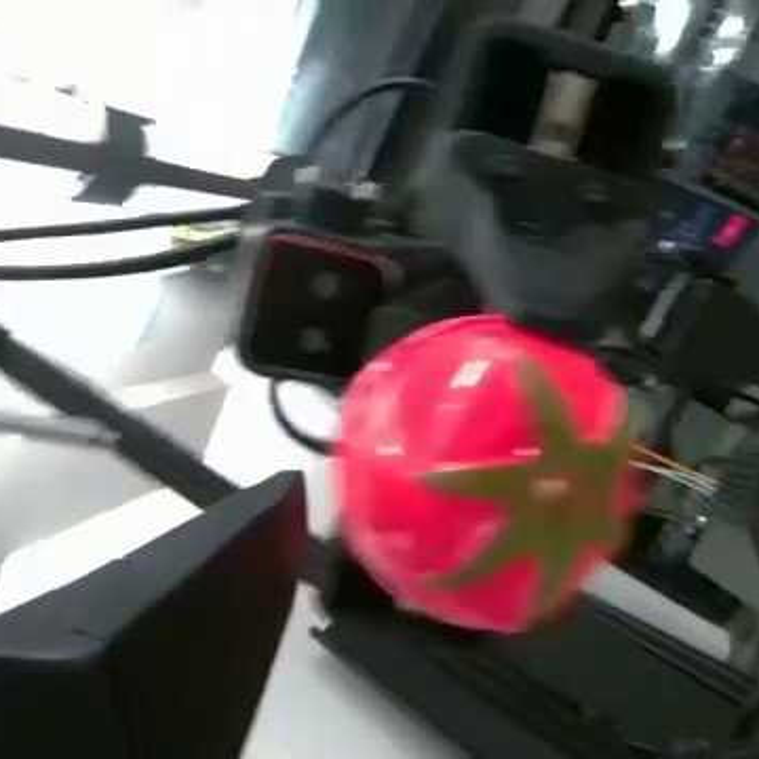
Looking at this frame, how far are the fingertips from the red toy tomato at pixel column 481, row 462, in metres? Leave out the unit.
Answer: 0.013
